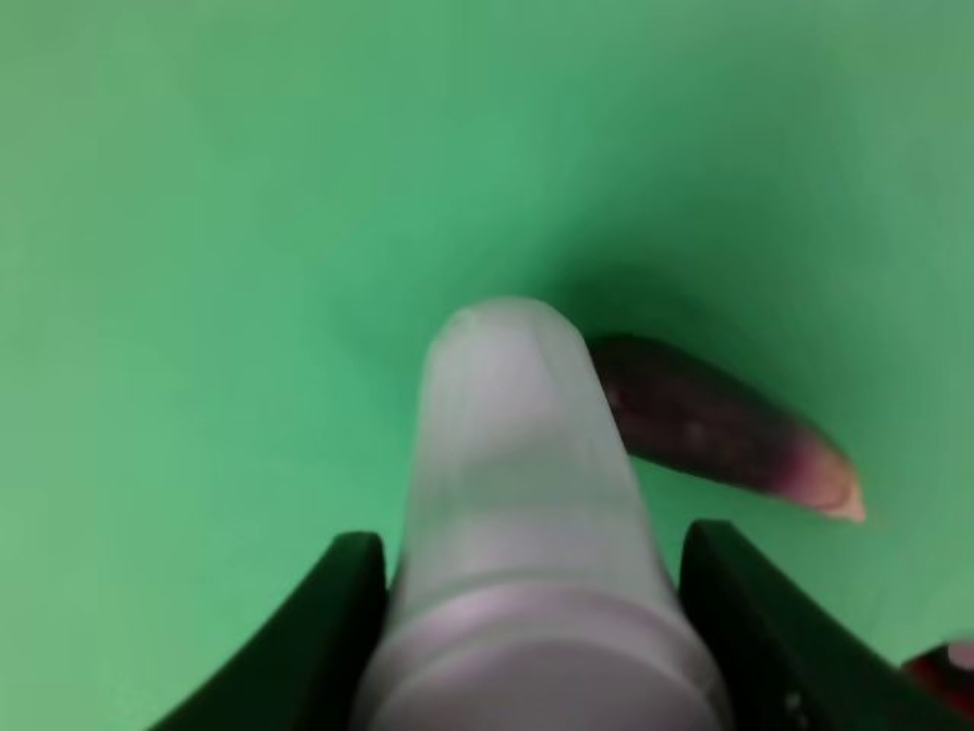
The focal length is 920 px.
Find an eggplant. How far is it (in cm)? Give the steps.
Location: (708, 434)
Edges: (708, 476), (743, 382)
Size in pixels = √((743 − 708)² + (476 − 382)²) = 100 px
Actual size ≈ 4.0 cm
Distance = focal length × actual size / size in pixels = 920 × 4.0 / 100 = 36.8 cm
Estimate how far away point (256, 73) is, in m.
0.306
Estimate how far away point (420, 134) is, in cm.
32.6
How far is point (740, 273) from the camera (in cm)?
37.6
